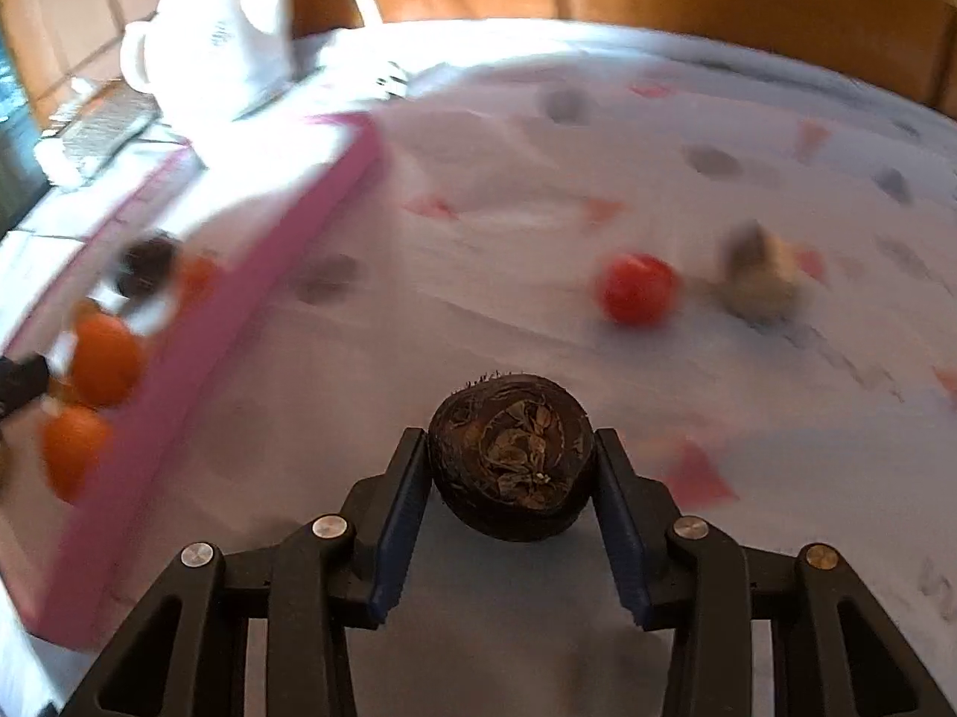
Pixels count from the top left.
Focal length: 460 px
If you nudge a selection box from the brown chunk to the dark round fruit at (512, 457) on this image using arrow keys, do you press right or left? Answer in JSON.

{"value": "left"}

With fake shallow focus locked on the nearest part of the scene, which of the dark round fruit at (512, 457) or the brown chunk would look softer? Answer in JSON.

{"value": "the brown chunk"}

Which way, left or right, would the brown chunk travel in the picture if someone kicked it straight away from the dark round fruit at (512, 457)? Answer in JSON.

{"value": "right"}

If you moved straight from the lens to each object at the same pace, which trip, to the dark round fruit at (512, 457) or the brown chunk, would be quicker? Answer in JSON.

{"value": "the dark round fruit"}

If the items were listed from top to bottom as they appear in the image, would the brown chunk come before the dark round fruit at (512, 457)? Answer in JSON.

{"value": "yes"}

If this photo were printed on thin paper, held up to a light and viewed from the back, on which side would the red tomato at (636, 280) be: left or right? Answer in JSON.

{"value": "left"}

